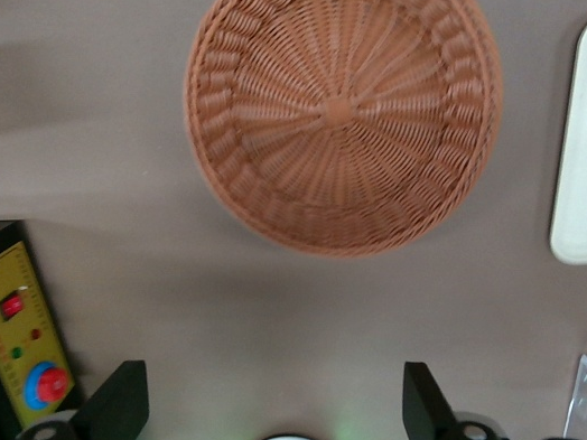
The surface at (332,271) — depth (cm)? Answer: Around 52.7 centimetres.
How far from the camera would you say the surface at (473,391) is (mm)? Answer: Around 579 millimetres.
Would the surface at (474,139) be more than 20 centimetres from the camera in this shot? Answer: Yes.
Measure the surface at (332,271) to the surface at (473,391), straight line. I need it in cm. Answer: Around 26.8 centimetres.
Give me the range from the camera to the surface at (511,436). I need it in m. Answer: Around 0.604 metres.
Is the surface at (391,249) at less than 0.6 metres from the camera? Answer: Yes.
